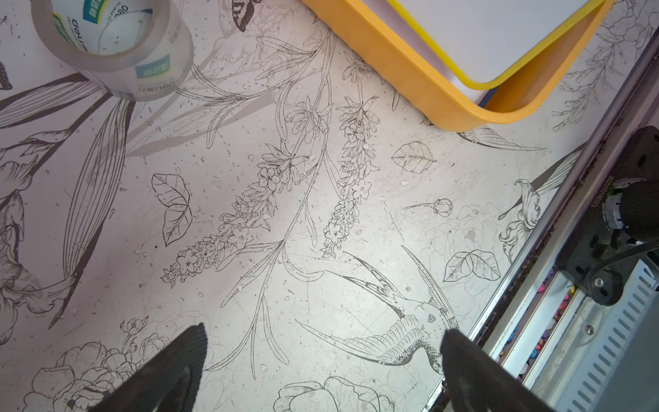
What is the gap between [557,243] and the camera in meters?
0.283

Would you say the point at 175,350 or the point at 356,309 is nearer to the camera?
the point at 175,350

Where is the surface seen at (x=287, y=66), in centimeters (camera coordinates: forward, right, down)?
(25.8, -4.6, -13.9)

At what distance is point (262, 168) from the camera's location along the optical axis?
0.249 meters

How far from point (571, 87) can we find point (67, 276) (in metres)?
0.572

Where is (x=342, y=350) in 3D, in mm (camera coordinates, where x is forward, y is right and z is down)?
(250, 13, 136)

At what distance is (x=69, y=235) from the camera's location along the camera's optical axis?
223mm

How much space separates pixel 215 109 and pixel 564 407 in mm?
468

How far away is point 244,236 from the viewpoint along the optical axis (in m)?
0.243

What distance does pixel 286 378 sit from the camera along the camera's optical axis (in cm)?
24.1

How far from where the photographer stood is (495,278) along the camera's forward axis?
0.902 feet

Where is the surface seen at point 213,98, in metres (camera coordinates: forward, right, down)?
(0.246, -0.119, -0.103)

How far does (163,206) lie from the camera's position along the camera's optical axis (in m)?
0.235

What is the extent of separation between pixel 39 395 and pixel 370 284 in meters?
0.312

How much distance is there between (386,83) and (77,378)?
40.2 cm

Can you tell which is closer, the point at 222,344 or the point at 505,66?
the point at 505,66

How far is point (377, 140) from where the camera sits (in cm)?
26.6

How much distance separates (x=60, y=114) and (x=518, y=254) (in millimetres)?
490

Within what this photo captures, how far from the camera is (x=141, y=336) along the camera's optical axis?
0.226 metres

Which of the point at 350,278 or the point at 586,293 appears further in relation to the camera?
the point at 586,293

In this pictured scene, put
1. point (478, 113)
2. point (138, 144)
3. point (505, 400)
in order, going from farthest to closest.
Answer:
point (138, 144)
point (478, 113)
point (505, 400)

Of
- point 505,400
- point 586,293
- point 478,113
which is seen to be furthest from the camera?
point 586,293

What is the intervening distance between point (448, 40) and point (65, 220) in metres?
0.383
